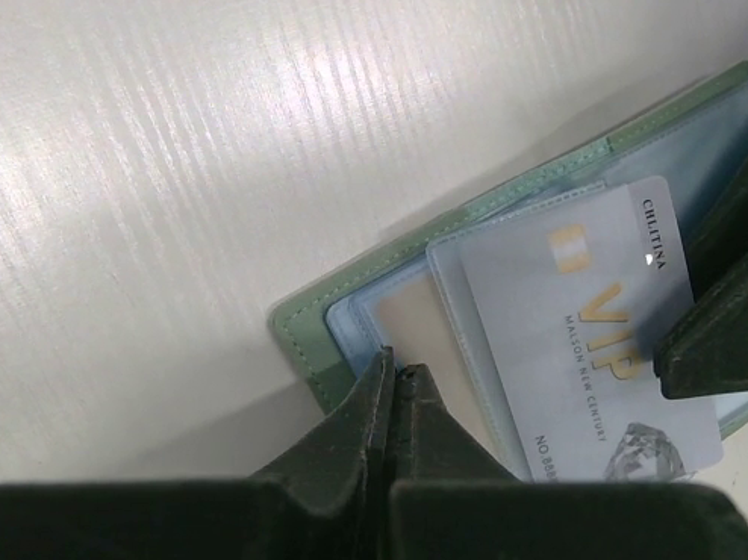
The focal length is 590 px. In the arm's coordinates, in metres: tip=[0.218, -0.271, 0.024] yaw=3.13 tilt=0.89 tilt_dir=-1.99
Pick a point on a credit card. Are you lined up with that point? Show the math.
Credit card: pixel (577, 280)
Going straight down, the gripper lands at: (389, 370)
Offset right in the image ≈ 0.038 m
Offset up in the image ≈ 0.024 m
Image right, in the arm's axes = (cos(yaw), sin(yaw)) = (cos(3.13), sin(3.13)) = (-1.000, 0.012)
Image up, in the arm's axes = (-sin(yaw), cos(yaw)) = (-0.012, -1.000)
Move = offset right * image right + offset up * image up = 0.038 * (-1.000, 0.012) + 0.024 * (-0.012, -1.000) = (-0.038, -0.024) m
Target = tip + move = (0.218, -0.271) + (-0.038, -0.024) = (0.180, -0.295) m
Length of the move = sqrt((-0.038)^2 + (-0.024)^2) = 0.045 m
Lined up (within 0.02 m)? 0.045 >= 0.02, so no
